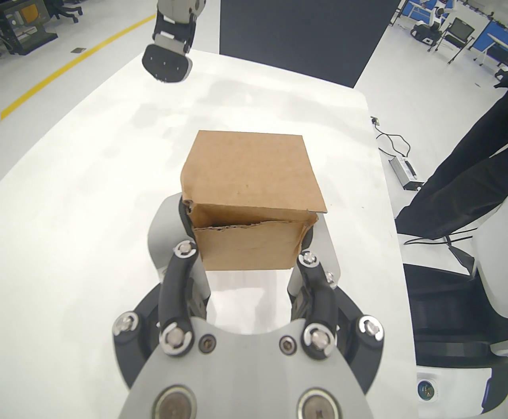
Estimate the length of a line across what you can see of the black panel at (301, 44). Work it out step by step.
Actual span ≈ 75.1 cm
Edges: (219, 44), (378, 44)
Apparent span = 378 - 219 = 159 px
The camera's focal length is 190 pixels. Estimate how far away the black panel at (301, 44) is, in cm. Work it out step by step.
Depth = focal length × actual span / apparent span = 190 × 75.1 / 159 = 89.7 cm
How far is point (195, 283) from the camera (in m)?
0.08
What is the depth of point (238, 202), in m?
0.10
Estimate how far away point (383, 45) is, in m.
3.24
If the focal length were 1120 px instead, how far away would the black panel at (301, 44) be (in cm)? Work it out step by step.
Depth = focal length × actual span / apparent span = 1120 × 75.1 / 159 = 529.0 cm
